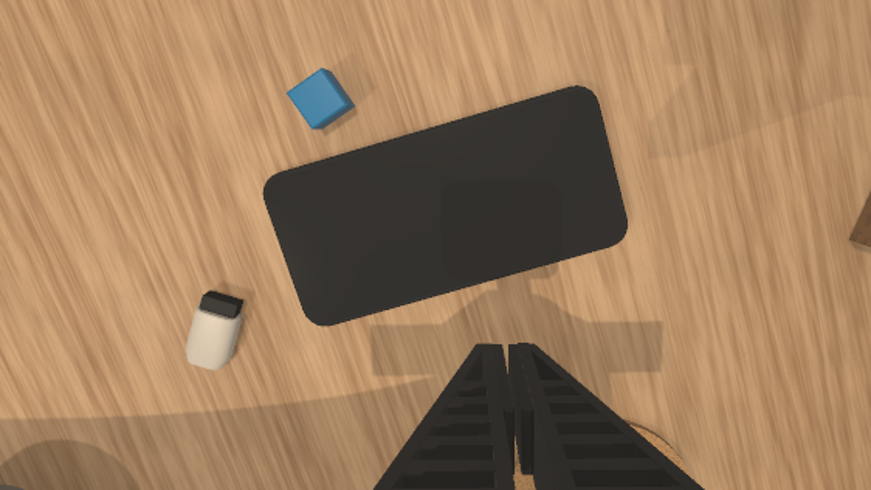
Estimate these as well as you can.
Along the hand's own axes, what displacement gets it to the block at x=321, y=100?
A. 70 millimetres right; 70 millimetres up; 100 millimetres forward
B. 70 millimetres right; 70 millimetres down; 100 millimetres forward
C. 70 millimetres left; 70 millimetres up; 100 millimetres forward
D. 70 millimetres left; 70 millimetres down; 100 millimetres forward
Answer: C.
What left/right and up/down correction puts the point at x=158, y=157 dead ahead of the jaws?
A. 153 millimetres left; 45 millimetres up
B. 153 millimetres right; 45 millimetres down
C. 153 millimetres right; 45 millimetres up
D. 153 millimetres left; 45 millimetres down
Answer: A.
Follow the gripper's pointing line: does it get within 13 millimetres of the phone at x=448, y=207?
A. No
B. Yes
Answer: A.
